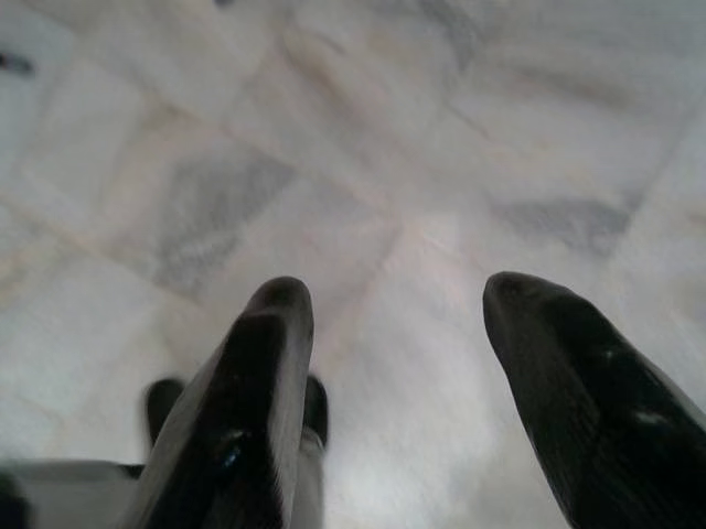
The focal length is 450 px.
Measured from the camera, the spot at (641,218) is 66.0 cm away.
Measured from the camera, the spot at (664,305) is 63.7 cm away.
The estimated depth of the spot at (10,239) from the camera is 67.6 cm.
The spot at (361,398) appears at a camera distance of 62.2 cm.
